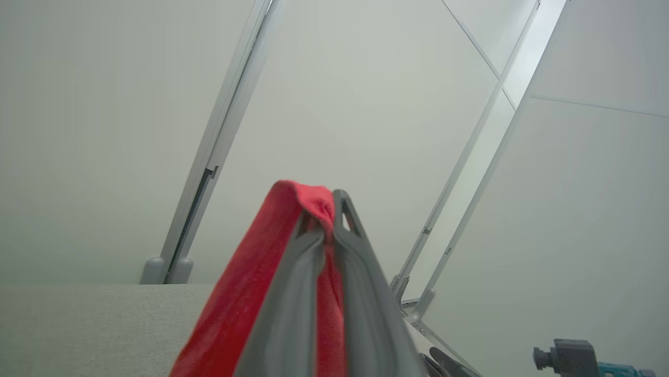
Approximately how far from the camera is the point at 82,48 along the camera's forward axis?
1.415 ft

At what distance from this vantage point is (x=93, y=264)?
55.0 centimetres

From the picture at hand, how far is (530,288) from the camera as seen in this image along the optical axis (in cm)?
90.9

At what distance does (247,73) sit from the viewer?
603mm

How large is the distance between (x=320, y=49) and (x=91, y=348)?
2.347 feet

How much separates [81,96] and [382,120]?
769mm

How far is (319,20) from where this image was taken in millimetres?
652

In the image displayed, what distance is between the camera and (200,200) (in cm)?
64.7

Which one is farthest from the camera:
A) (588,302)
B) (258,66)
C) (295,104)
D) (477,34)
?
(477,34)

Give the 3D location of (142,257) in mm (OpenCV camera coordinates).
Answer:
(-465, 186, 606)

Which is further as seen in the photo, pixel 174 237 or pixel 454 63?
pixel 454 63

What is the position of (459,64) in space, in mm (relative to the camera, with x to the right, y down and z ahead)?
(500, -464, 1002)

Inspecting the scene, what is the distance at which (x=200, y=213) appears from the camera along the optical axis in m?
0.66

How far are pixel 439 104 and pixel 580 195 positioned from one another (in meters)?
0.59

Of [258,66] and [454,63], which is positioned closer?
[258,66]

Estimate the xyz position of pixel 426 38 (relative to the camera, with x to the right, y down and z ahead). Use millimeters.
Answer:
(316, -488, 864)

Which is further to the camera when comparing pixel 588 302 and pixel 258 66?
pixel 588 302

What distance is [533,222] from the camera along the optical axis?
95.0 cm

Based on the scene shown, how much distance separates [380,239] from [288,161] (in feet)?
1.85

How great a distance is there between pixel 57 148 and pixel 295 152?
50.0cm

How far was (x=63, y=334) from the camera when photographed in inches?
9.84

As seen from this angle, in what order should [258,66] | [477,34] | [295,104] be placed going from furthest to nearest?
1. [477,34]
2. [295,104]
3. [258,66]

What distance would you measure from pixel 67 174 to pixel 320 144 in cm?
57.7
